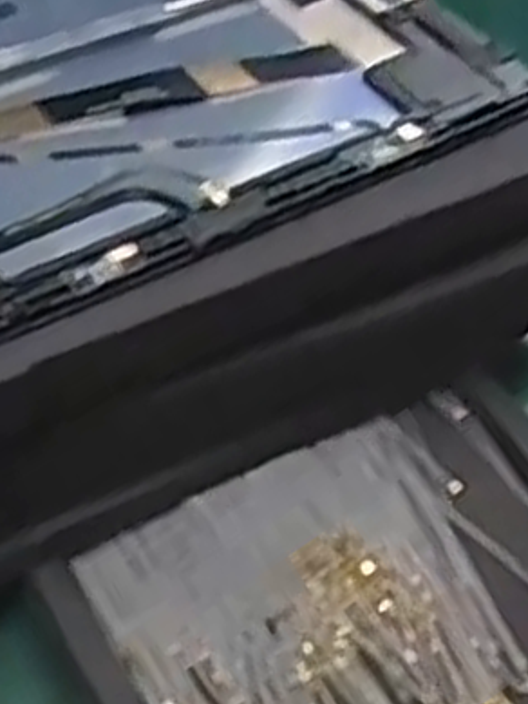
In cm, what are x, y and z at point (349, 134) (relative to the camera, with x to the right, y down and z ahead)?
(2.4, -6.1, 37.9)

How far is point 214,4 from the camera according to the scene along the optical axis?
414mm

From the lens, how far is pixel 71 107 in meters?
0.376

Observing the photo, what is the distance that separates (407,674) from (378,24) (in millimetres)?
190

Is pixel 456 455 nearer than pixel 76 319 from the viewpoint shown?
No

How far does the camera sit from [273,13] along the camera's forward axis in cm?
41.5

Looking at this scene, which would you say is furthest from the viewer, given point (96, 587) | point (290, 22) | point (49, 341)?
point (290, 22)

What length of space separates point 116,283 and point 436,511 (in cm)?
12.6

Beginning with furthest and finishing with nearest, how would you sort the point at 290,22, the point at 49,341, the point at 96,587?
the point at 290,22 → the point at 96,587 → the point at 49,341

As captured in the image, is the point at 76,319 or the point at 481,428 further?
the point at 481,428

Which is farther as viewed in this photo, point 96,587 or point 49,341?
point 96,587

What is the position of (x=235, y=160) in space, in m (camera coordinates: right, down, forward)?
(-0.008, -0.052, 0.365)

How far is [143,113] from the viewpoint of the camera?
378 mm

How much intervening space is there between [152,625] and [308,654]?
0.136 feet

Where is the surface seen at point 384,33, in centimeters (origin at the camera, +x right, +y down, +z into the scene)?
(3.7, -9.7, 41.1)

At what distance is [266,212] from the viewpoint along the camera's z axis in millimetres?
354

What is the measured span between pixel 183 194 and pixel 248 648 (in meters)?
0.120

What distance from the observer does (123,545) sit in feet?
1.250

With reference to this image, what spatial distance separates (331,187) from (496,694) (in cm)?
13.9

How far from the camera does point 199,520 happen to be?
0.384 m

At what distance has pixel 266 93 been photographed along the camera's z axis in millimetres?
389

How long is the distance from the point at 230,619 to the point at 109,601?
33mm

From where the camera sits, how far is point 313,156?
1.217 ft
